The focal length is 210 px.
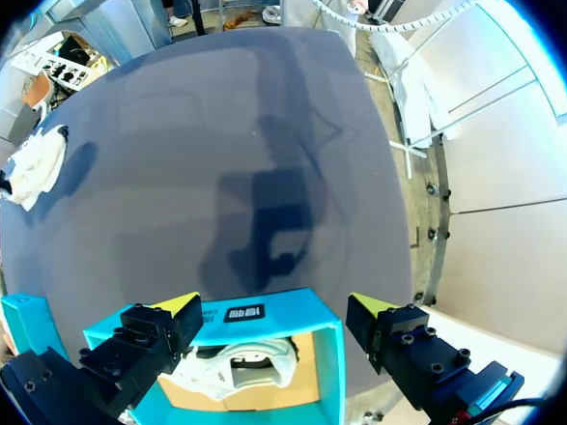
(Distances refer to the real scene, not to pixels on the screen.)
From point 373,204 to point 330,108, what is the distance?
0.213 m

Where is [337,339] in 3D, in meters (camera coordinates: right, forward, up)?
(0.063, 0.196, -0.144)

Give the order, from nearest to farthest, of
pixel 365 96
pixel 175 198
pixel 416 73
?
pixel 175 198, pixel 365 96, pixel 416 73

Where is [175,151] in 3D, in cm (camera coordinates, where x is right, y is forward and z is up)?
(-20.1, 33.2, 11.7)

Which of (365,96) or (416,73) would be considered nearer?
(365,96)

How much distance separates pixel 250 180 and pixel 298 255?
152mm

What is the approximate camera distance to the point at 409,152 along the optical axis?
1282mm

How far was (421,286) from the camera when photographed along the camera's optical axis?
1198 millimetres

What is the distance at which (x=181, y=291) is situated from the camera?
31.0cm

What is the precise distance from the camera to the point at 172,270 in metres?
0.312

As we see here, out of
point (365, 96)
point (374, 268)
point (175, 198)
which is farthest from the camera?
point (365, 96)

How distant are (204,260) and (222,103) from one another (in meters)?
0.299

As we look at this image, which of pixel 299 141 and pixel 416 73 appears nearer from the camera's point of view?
pixel 299 141

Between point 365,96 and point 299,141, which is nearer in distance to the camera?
point 299,141

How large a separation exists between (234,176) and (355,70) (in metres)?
0.409

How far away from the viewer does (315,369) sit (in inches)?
12.49

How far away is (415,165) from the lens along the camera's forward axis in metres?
1.286

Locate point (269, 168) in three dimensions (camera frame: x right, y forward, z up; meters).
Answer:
(-0.023, 0.350, 0.077)

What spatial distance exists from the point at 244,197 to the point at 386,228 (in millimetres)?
277

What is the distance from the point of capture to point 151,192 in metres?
0.319

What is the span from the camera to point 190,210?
1.071 ft

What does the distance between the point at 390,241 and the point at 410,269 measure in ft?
0.284

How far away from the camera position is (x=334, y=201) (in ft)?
1.176
